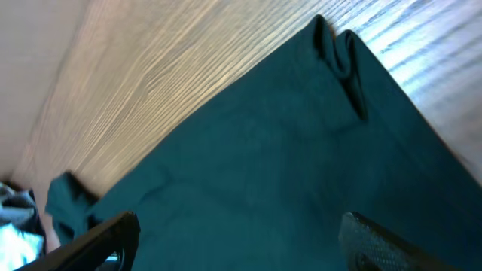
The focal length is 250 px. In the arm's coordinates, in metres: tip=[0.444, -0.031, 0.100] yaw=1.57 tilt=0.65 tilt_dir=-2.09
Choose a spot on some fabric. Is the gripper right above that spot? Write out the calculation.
Fabric: at (310, 146)
Spot straight below the gripper: (314, 169)
Error right in the image: about -0.003 m
Error up in the image: about 0.017 m
Image right, in the arm's axes = (cos(yaw), sin(yaw)) = (cos(1.57), sin(1.57)) = (0.001, 1.000)
Image up, in the arm's axes = (-sin(yaw), cos(yaw)) = (-1.000, 0.001)
Move = error right * image right + error up * image up = -0.003 * (0.001, 1.000) + 0.017 * (-1.000, 0.001) = (-0.017, -0.003) m
New position = tip + move = (0.444, -0.031) + (-0.017, -0.003) = (0.427, -0.034) m
Length of the move = sqrt((-0.017)^2 + (-0.003)^2) = 0.017 m
Lined up (within 0.02 m)? 0.017 < 0.02, so yes
